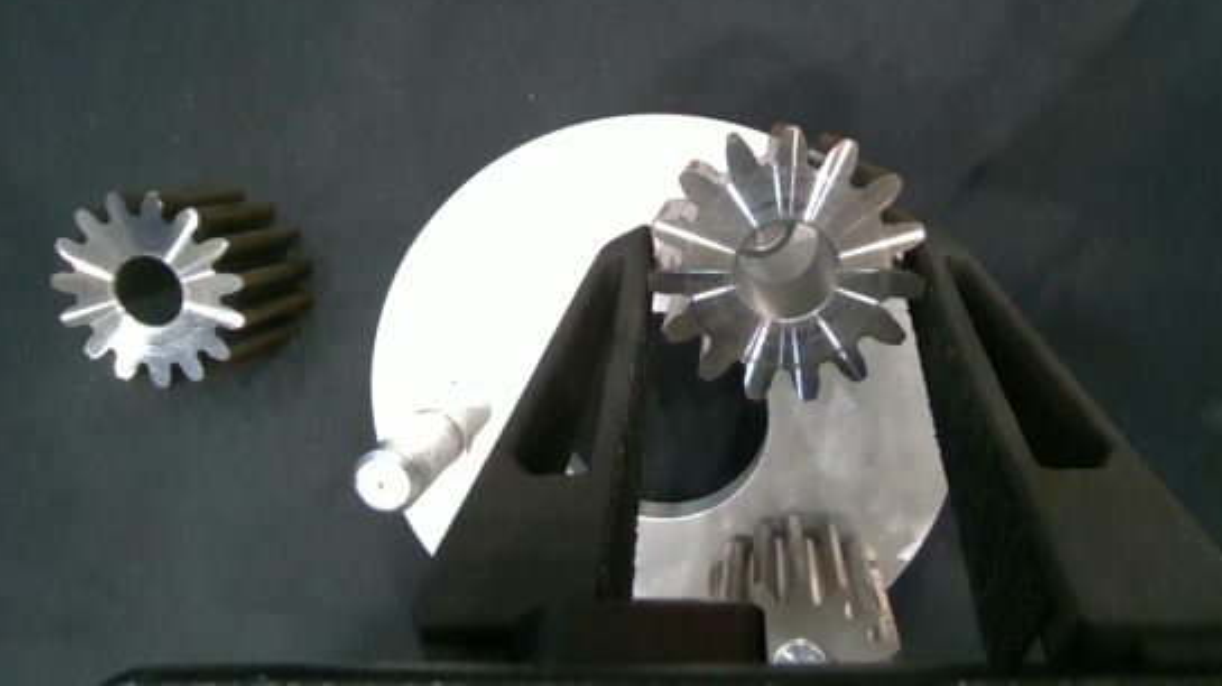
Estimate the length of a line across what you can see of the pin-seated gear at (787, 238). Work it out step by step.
Actual size ≈ 3.6 cm
Opposite edges: (787, 128), (787, 373)
Size in the image = 373 - 128 = 245 px
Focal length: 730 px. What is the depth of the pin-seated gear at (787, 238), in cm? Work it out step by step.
Depth = focal length · actual size / size in the image = 730 · 3.6 / 245 = 10.7 cm
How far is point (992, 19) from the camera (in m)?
0.155
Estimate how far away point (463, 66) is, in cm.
16.5
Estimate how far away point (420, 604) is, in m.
0.065
